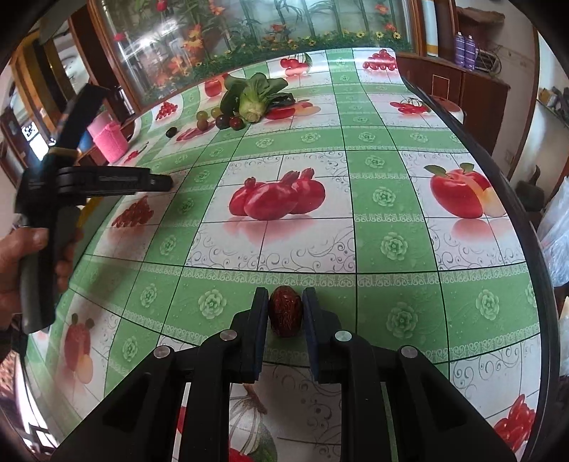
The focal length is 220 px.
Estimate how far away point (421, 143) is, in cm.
19.6
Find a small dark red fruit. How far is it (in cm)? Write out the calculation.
Pixel: (285, 304)
Endpoints: (285, 285), (285, 337)
Size in the image = 337 - 285 = 52 px
Real size ≈ 2.9 cm
Depth = focal length × real size / size in the image = 220 × 2.9 / 52 = 12.3 cm
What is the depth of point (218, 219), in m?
0.19
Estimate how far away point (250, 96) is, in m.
0.29
